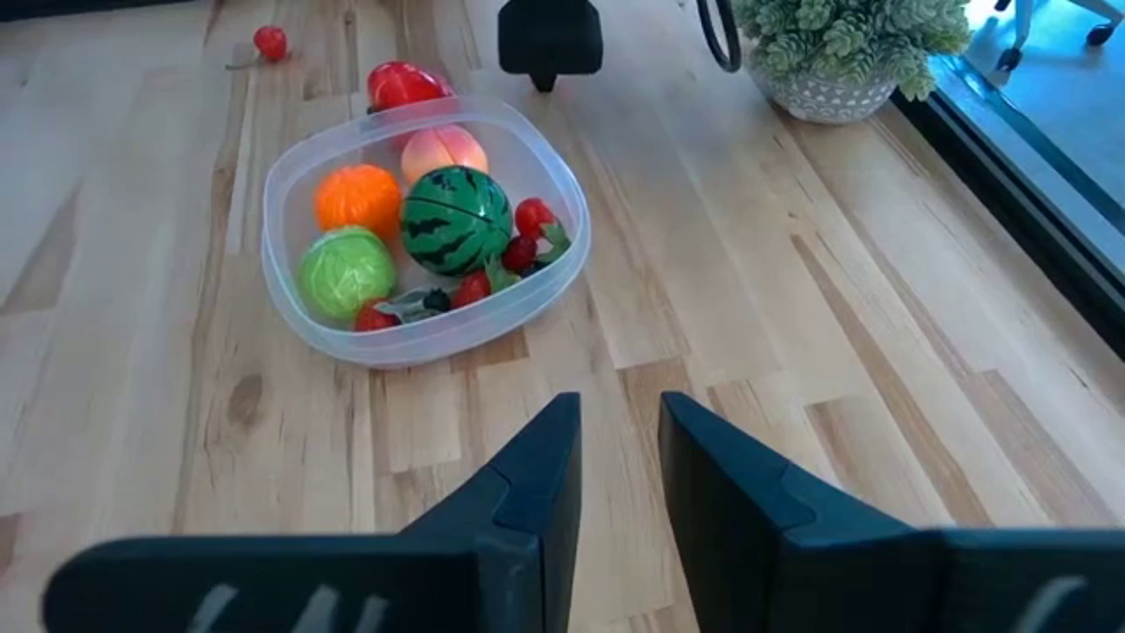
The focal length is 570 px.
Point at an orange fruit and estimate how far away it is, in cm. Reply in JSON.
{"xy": [357, 192], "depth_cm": 32.5}
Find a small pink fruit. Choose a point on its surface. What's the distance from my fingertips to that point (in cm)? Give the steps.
Where the fingertips would meet: pixel (629, 418), depth ≈ 10.9 cm
Small pink fruit: pixel (443, 146), depth ≈ 33.7 cm
Ahead = object depth − fingertip depth = 33.7 − 10.9 = 22.8 cm
Right of the fingertips ≈ -8.7 cm
Down from the fingertips ≈ -12.1 cm
Straight-line distance = √(ahead² + right² + down²) = √(22.8² + (-8.7)² + (-12.1)²) = 27.2 cm
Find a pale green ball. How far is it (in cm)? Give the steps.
Position in the image: (345, 262)
Edges: (305, 298), (385, 246)
Span in the image = √((385 − 305)² + (298 − 246)²) = 95 px
Real span ≈ 4.9 cm
Depth = focal length × real span / span in the image = 570 × 4.9 / 95 = 29.4 cm
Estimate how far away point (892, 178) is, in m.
0.403
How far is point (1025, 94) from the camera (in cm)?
226.3
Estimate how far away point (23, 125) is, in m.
0.433
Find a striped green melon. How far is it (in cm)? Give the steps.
Position in the image: (454, 210)
Edges: (456, 166), (456, 275)
Span in the image = 275 − 166 = 109 px
Real span ≈ 5.7 cm
Depth = focal length × real span / span in the image = 570 × 5.7 / 109 = 29.8 cm
